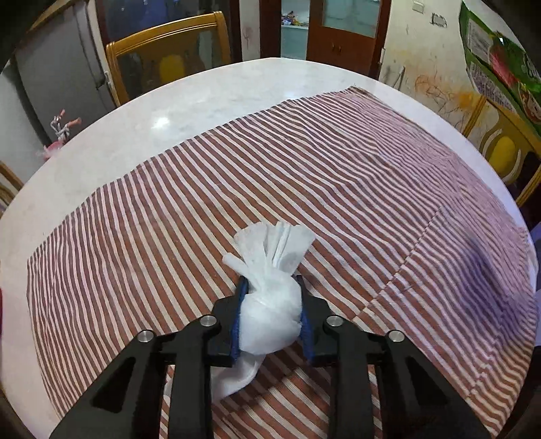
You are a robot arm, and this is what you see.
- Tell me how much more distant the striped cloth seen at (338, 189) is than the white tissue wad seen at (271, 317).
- 8.1 centimetres.
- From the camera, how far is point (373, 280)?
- 12.3 centimetres.
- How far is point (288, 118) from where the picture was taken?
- 23.1 centimetres.
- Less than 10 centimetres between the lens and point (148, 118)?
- No.
